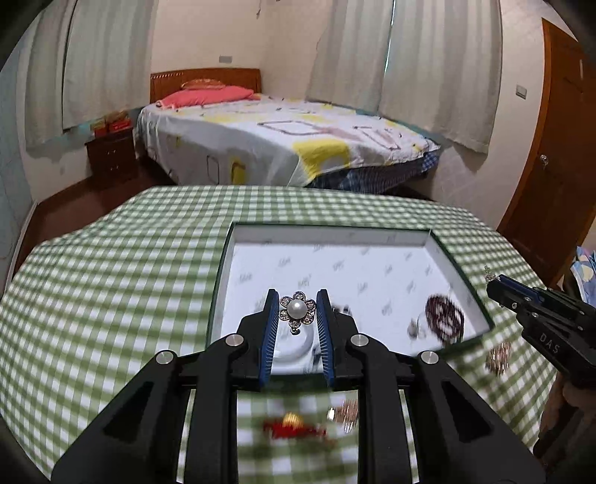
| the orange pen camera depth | not in view |
| the green checked cloth at <112, 268> or the spot at pixel <346, 423> in front | the spot at pixel <346, 423> |
| pearl flower brooch visible | yes |
| camera depth of the green tray at <220, 272> | 24 centimetres |
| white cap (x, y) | no white cap in this image |
| nightstand visible | yes |
